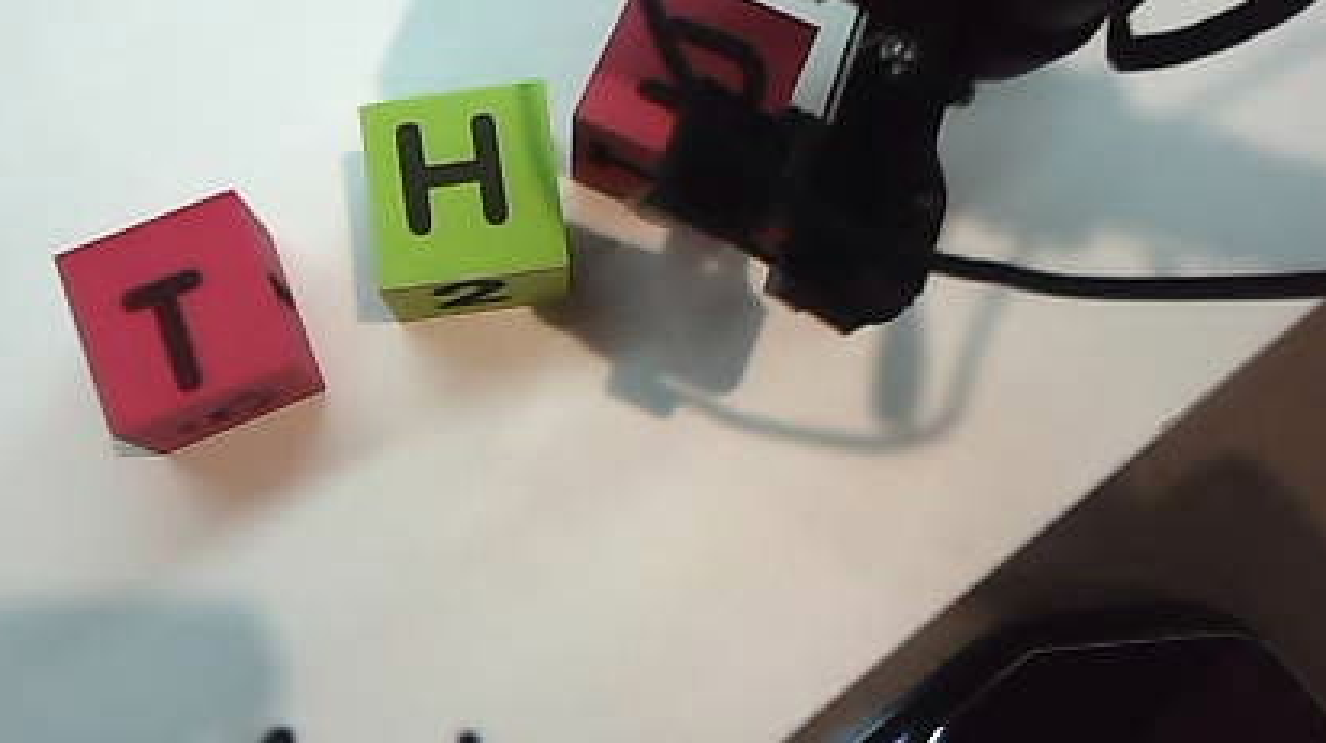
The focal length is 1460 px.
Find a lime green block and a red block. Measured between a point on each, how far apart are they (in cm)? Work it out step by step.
Lime green block: at (461, 168), depth ≈ 38.5 cm
Red block: at (181, 300), depth ≈ 37.8 cm
Offset in the image plane ≈ 8.0 cm
Depth offset = 38.5 − 37.8 = 0.7 cm
Total distance = √(offset in the image plane² + depth offset²) = √(8.0² + 0.7²) = 8.0 cm
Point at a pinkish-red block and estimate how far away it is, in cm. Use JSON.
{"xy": [754, 49], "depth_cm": 38.7}
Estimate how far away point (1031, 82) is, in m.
0.437
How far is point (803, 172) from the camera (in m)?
0.293
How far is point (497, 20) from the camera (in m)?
0.448
